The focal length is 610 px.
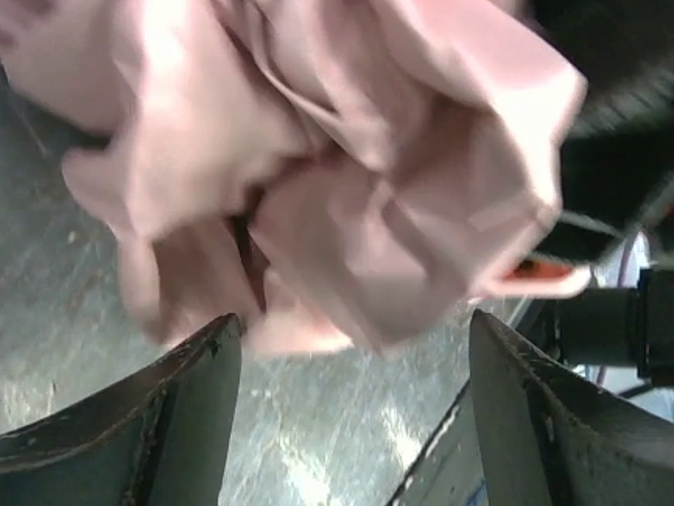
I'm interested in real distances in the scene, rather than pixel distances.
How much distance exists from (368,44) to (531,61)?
0.026 meters

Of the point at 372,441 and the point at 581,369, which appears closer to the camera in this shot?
the point at 372,441

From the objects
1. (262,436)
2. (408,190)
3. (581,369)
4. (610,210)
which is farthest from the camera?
(581,369)

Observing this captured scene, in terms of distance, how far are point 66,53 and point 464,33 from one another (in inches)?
2.72

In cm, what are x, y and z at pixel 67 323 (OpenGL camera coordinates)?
(-8.6, -2.2, -19.8)

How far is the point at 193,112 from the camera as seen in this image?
0.318 feet

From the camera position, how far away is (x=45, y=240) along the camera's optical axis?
0.637ft

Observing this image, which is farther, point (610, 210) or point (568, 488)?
point (610, 210)

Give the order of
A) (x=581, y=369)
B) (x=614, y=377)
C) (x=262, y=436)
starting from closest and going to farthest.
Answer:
(x=262, y=436) → (x=581, y=369) → (x=614, y=377)

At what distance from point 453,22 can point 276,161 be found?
5.2cm

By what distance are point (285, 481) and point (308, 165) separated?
18.5 cm

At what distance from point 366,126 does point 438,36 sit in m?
0.024

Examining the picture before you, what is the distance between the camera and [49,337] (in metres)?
0.193

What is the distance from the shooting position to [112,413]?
8.9cm

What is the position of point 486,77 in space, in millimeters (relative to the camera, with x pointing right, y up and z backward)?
(19, 22, -75)

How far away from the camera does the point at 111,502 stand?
0.237ft

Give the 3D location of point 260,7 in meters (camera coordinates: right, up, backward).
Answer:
(-0.011, 0.035, -0.086)

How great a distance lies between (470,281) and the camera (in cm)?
10.1

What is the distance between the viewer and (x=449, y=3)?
78mm

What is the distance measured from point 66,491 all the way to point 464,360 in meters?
0.347

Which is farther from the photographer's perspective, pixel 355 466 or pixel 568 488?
pixel 355 466

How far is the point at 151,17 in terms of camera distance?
0.086 meters

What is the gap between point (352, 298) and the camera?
11.9 centimetres
